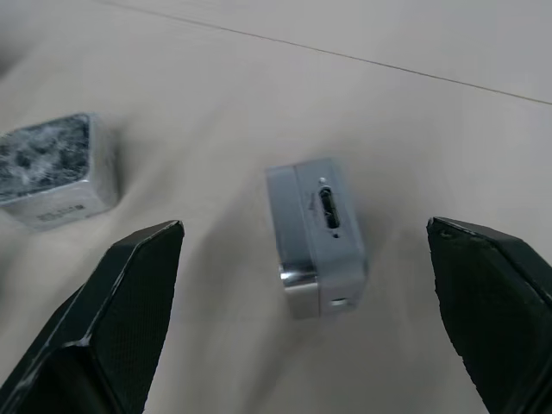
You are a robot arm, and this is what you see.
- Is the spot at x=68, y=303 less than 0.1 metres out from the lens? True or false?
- True
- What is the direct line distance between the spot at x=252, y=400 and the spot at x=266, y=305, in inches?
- ~1.2 inches
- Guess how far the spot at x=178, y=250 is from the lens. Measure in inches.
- ~3.8 inches
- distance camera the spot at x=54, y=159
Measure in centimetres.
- ~13.9 centimetres
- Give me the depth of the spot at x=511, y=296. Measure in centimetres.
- ~6.2 centimetres
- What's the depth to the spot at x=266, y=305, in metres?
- ~0.119 metres
